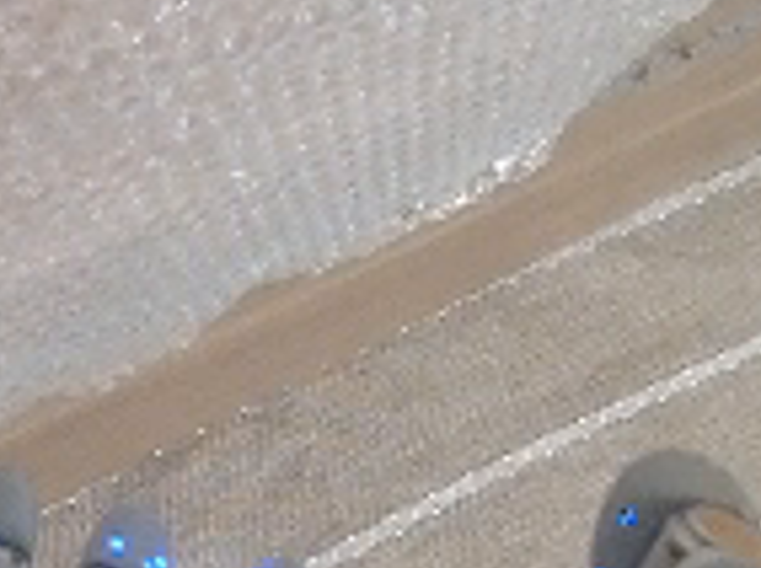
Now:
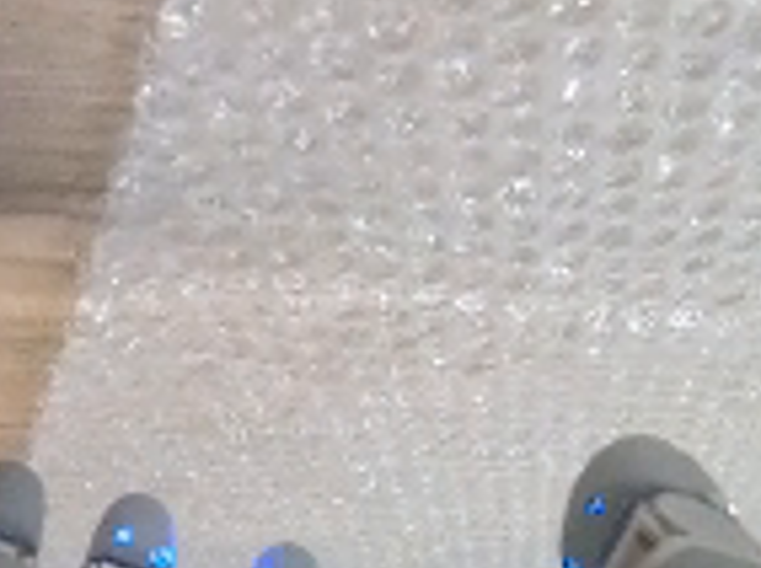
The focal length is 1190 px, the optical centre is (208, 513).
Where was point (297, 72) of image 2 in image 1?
out of view
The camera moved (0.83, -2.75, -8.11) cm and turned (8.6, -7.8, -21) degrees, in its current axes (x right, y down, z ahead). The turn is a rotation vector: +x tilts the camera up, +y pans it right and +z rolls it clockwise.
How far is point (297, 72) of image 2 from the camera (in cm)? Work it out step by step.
Same point in image 1: out of view, so can't triangulate
Depth by eye ≈ 20.9 cm
